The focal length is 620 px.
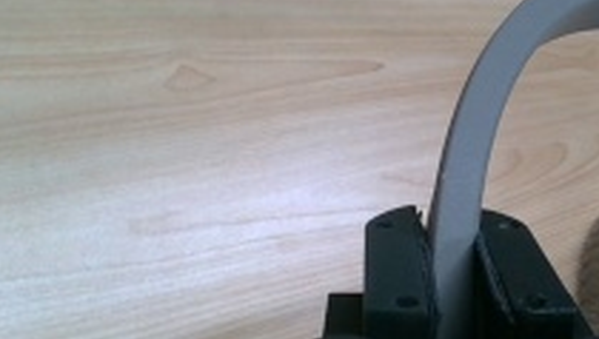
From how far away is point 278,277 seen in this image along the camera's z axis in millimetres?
248

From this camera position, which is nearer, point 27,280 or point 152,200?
point 27,280

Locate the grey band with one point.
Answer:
(463,240)

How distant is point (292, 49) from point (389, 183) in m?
0.077

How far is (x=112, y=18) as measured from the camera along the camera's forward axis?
0.263 meters

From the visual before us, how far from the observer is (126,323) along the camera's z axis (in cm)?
21.8

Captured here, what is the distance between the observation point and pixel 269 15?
299 millimetres

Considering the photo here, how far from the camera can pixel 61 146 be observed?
0.233m

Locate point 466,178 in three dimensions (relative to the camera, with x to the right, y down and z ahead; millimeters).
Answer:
(27, 1, 96)

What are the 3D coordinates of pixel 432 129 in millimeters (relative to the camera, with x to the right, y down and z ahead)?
(69, -21, 316)

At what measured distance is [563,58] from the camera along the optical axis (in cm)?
39.4

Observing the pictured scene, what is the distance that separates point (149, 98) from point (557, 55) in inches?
10.56

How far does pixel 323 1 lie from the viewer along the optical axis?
0.317m

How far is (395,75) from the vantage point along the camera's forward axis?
320 millimetres

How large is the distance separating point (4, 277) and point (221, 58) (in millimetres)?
123

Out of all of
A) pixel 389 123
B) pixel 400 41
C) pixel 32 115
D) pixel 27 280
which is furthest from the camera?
pixel 400 41

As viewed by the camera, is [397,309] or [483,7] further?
[483,7]

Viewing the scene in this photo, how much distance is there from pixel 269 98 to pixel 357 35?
6.8 cm
